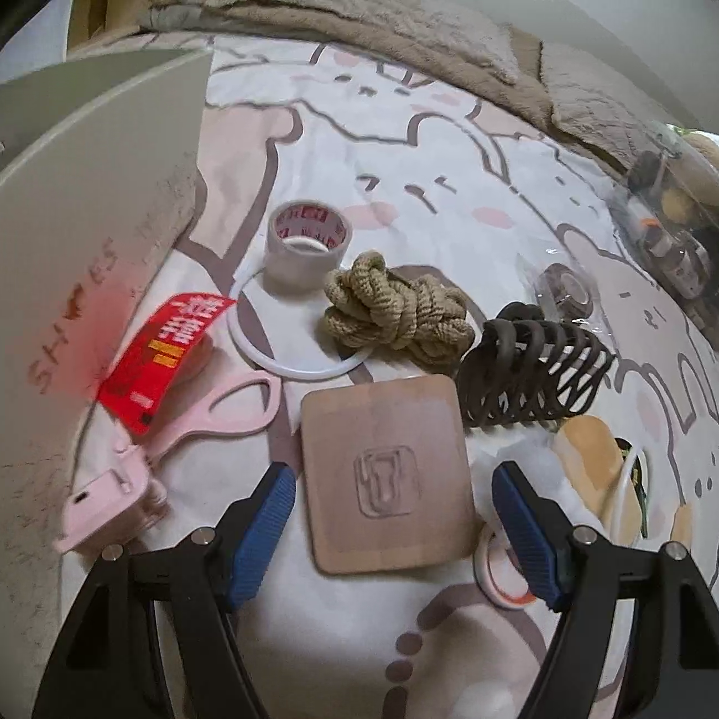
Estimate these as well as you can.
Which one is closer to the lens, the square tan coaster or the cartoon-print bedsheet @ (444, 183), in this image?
The square tan coaster.
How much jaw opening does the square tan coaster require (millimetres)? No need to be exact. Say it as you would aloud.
Sixty-four millimetres.
